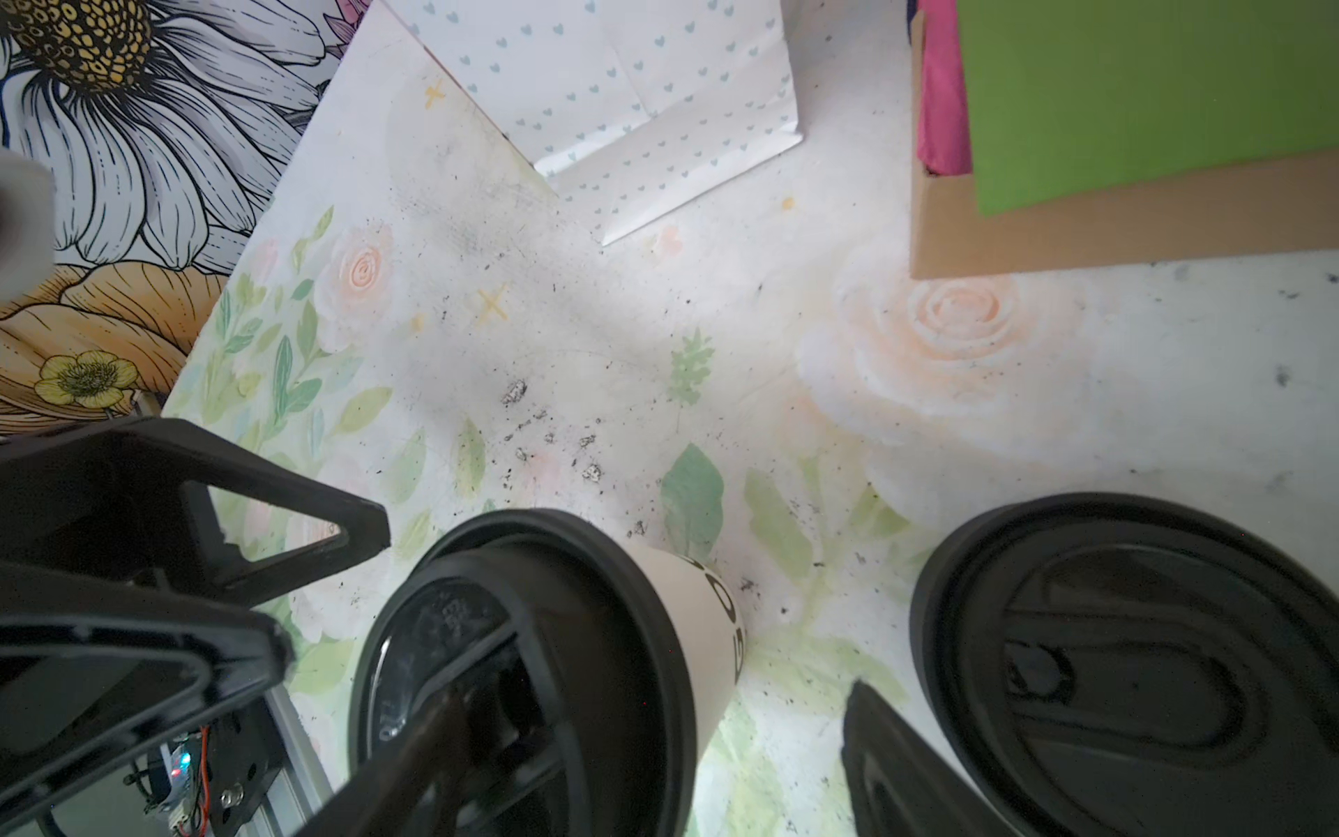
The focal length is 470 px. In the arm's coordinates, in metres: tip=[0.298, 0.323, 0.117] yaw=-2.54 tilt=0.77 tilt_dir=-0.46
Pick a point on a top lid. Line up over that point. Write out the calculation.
Top lid: at (1127, 643)
Spot straight below the gripper: (651, 711)
Error right in the image ≈ 0.096 m
Error up in the image ≈ 0.008 m
Image right, in the arm's axes = (cos(yaw), sin(yaw)) = (cos(-2.54), sin(-2.54)) = (-0.824, -0.566)
Image up, in the arm's axes = (-sin(yaw), cos(yaw)) = (0.566, -0.824)
Move = error right * image right + error up * image up = 0.096 * (-0.824, -0.566) + 0.008 * (0.566, -0.824) = (-0.075, -0.061) m
Goal = tip + move = (0.298, 0.323) + (-0.075, -0.061) = (0.223, 0.262) m
Length of the move = sqrt((-0.075)^2 + (-0.061)^2) = 0.097 m
Already lined up (within 0.02 m)? 0.097 >= 0.02, so no
